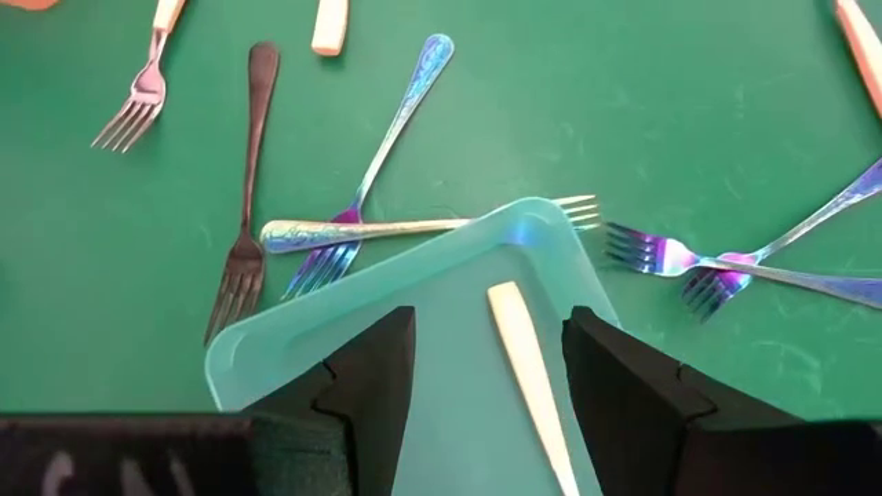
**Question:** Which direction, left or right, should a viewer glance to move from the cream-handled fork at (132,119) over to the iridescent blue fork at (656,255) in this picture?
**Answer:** right

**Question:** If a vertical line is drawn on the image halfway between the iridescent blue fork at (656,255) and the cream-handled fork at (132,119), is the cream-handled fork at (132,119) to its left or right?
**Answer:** left

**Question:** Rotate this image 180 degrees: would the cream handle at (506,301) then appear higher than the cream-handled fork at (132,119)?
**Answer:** yes

